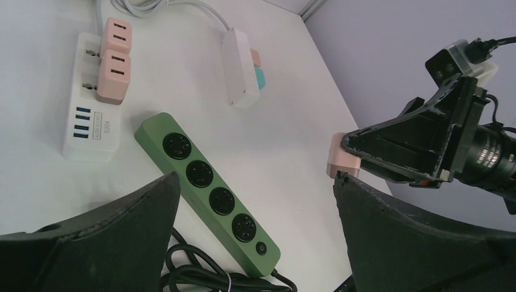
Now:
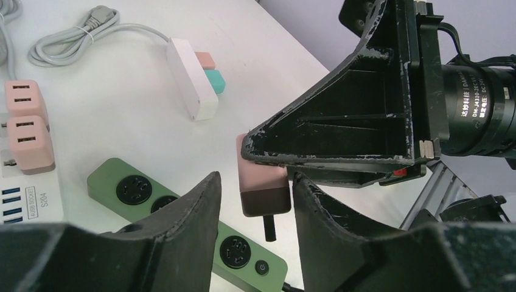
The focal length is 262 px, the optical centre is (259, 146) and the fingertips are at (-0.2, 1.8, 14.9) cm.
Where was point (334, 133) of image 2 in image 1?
[396, 149]
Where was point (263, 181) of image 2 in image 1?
[346, 162]
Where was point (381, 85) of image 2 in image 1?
[433, 130]
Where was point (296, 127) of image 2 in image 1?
[375, 139]
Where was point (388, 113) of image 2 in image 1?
[431, 149]
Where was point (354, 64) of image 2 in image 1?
[422, 113]
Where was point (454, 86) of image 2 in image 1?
[480, 142]
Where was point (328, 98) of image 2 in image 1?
[399, 127]
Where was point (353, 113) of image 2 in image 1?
[411, 142]
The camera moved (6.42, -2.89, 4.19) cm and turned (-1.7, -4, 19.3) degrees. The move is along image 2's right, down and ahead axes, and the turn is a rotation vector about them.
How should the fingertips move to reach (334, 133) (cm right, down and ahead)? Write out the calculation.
In image 1: (396, 149)
Lens distortion: small
Corrected for the turn = (396, 149) rotated by (1.7, 4, -19.3) degrees = (412, 91)
Disparity in x = 412 - 334 = 78 px
Pixels from centre = 412 - 259 = 153 px
Depth = (focal length * move right - pixels from centre * move ahead) / disparity = (262 * 6.42 - 153 * 4.19) / 78 = (1682.04 - 641.07) / 78 = 1040.97 / 78 = 13.3 cm
Right of the camera = (x - centre x) * depth / focal length = (334 - 259) * 13.3 / 262 = 3.8 cm
Down from the camera = (y - centre y) * depth / focal length = (133 - 146) * 13.3 / 262 = -0.7 cm
Offset = (right, down, depth) - fingertips = (3.8, -0.7, 13.3) - (-0.2, 1.8, 14.9) = (4.0, -2.5, -1.6) cm
Between the fingers? no
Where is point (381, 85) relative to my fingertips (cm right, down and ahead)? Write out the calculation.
In image 1: (433, 130)
Lens distortion: small
Corrected for the turn = (433, 130) rotated by (1.7, 4, -19.3) degrees = (444, 58)
Disparity in x = 444 - 381 = 63 px
Pixels from centre = 444 - 259 = 185 px
Depth = (focal length * move right - pixels from centre * move ahead) / disparity = (262 * 6.42 - 185 * 4.19) / 63 = (1682.04 - 775.15) / 63 = 906.89 / 63 = 14.4 cm
Right of the camera = (x - centre x) * depth / focal length = (381 - 259) * 14.4 / 262 = 6.7 cm
Down from the camera = (y - centre y) * depth / focal length = (85 - 146) * 14.4 / 262 = -3.4 cm
Offset = (right, down, depth) - fingertips = (6.7, -3.4, 14.4) - (-0.2, 1.8, 14.9) = (6.9, -5.2, -0.5) cm
Between the fingers? no
